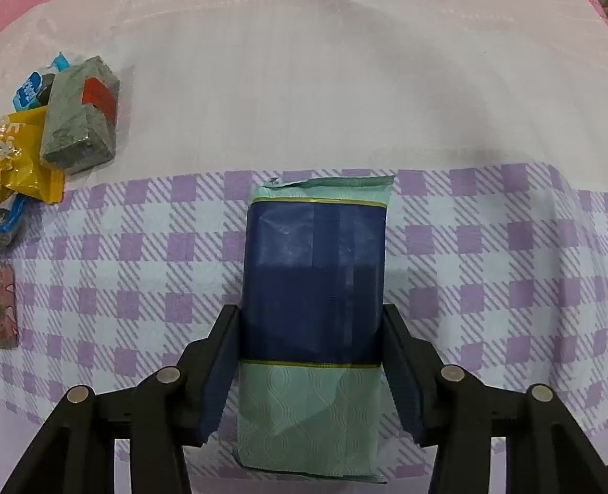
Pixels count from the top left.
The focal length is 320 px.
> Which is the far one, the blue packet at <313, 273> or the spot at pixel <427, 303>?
the spot at pixel <427, 303>
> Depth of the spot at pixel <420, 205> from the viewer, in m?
0.136m
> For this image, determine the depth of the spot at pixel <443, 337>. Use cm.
12.5cm
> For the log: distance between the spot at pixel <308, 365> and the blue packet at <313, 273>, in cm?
3.1cm
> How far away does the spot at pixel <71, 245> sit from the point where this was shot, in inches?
5.6in
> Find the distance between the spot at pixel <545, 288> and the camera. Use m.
0.123m
